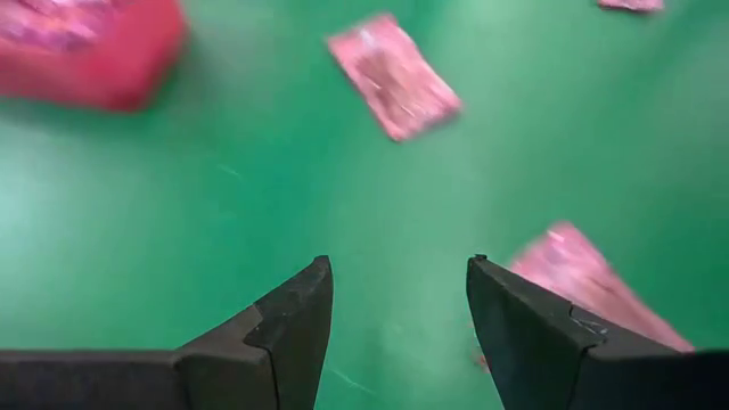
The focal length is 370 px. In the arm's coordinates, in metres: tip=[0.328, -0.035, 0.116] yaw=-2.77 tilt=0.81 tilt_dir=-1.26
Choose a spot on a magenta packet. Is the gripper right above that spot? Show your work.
Magenta packet: at (411, 98)
Going straight down, the gripper lands at: (373, 330)
Error right in the image ≈ 0.030 m
Error up in the image ≈ 0.172 m
Image right, in the arm's axes = (cos(yaw), sin(yaw)) = (cos(-2.77), sin(-2.77)) = (-0.932, -0.363)
Image up, in the arm's axes = (-sin(yaw), cos(yaw)) = (0.363, -0.932)
Move = error right · image right + error up · image up = 0.030 · (-0.932, -0.363) + 0.172 · (0.363, -0.932) = (0.034, -0.171) m
Target = tip + move = (0.328, -0.035) + (0.034, -0.171) = (0.362, -0.206) m
Length of the move = √(0.034² + (-0.171)²) = 0.174 m
Lined up (within 0.02 m)? 0.174 ≥ 0.02, so no
